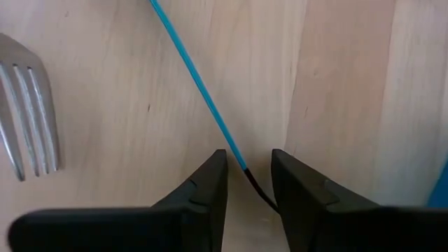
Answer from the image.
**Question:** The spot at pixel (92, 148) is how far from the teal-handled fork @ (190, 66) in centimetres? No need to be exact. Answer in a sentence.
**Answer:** The teal-handled fork @ (190, 66) and the spot at pixel (92, 148) sit about 6 centimetres from each other.

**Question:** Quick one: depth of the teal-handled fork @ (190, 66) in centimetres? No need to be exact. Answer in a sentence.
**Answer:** The camera sees the teal-handled fork @ (190, 66) at a depth of 11 centimetres.

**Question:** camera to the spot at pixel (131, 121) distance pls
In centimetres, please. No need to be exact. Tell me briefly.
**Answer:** The depth of the spot at pixel (131, 121) is 10 centimetres.

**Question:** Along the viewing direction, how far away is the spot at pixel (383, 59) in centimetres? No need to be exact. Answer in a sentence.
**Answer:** From the look of it, the spot at pixel (383, 59) is 11 centimetres from the camera.

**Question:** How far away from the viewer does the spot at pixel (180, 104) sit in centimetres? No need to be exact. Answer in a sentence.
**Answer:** The camera is separated from the spot at pixel (180, 104) by 11 centimetres.

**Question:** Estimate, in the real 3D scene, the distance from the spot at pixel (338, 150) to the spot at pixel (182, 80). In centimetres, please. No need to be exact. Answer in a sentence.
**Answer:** The straight-line distance between the spot at pixel (338, 150) and the spot at pixel (182, 80) is 8 centimetres.

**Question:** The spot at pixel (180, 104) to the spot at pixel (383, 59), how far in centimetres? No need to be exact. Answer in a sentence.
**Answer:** Measured in 3D, the distance from the spot at pixel (180, 104) to the spot at pixel (383, 59) is 10 centimetres.

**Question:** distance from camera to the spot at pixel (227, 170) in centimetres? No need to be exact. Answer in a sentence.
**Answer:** The spot at pixel (227, 170) is at a depth of 10 centimetres.

